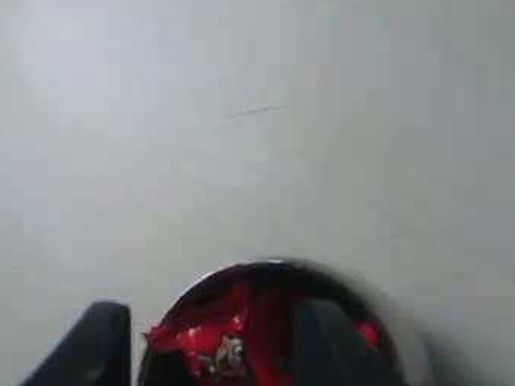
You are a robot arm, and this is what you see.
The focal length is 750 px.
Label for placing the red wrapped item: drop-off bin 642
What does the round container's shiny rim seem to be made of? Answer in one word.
Metal
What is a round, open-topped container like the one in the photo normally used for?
Holding things
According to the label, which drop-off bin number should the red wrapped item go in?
The red wrapped item should go in drop-off bin 642.
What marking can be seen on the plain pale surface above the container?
A thin dark line
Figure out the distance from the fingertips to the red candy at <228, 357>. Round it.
~7 cm
